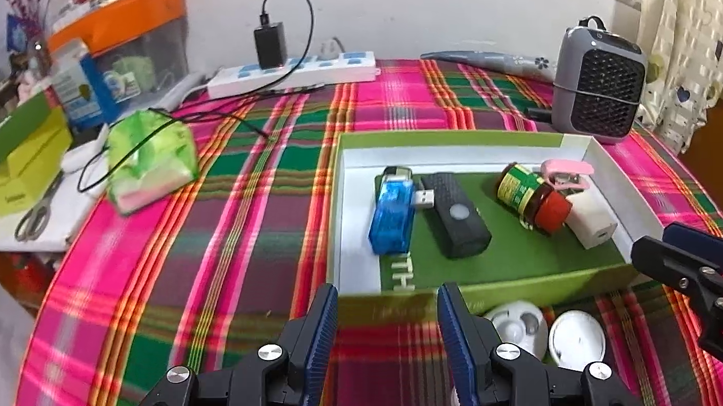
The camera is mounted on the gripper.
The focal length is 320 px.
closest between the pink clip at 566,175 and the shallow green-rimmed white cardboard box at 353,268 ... shallow green-rimmed white cardboard box
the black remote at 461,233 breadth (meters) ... 0.030
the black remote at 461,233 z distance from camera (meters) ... 0.184
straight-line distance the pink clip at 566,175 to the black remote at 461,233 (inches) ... 4.8
